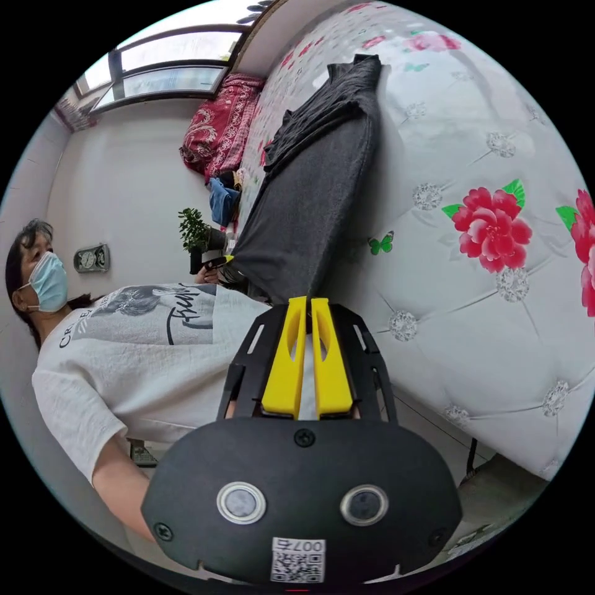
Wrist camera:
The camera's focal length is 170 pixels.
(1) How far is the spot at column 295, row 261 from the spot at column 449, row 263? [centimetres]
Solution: roughly 24.4 centimetres
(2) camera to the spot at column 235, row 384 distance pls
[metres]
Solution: I'd estimate 0.067 metres.
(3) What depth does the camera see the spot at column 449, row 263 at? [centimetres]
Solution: About 10.9 centimetres from the camera.
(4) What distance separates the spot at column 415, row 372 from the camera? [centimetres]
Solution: It's about 13.4 centimetres away.
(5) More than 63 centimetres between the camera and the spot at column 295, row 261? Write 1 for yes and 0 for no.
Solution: 0
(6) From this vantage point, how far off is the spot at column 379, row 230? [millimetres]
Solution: It's about 166 millimetres away.
